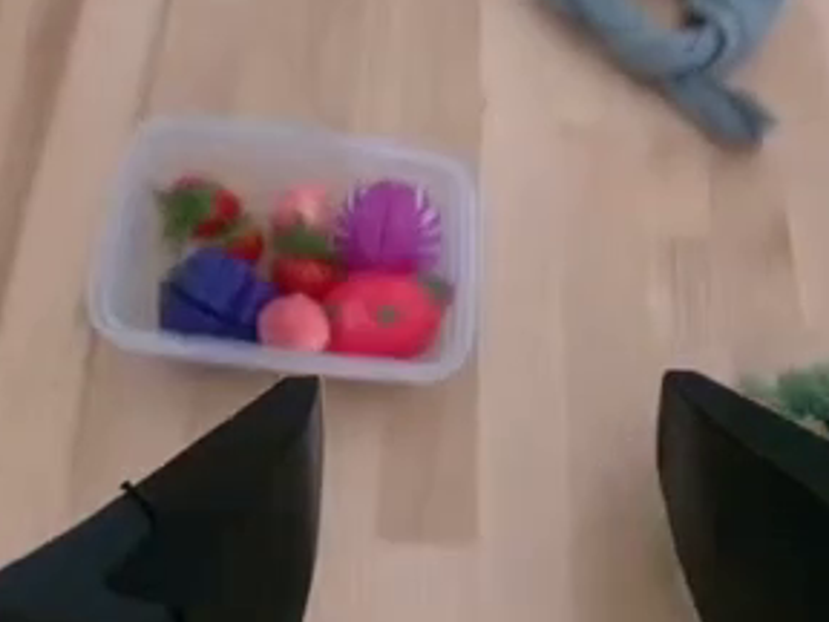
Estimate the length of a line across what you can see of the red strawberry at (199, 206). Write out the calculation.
Actual span ≈ 4.0 cm
Opposite edges: (159, 211), (239, 203)
Span in pixels = √((239 − 159)² + (211 − 203)²) = 80 px
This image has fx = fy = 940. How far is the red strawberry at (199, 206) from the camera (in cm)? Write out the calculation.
Depth = focal length × actual span ÷ span in pixels = 940 × 4.0 ÷ 80 = 47.0 cm
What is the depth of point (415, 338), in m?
0.428
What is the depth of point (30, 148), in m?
0.488
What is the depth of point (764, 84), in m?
0.597
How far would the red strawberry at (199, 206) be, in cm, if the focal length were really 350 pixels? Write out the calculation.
Depth = focal length × actual span ÷ span in pixels = 350 × 4.0 ÷ 80 = 17.5 cm
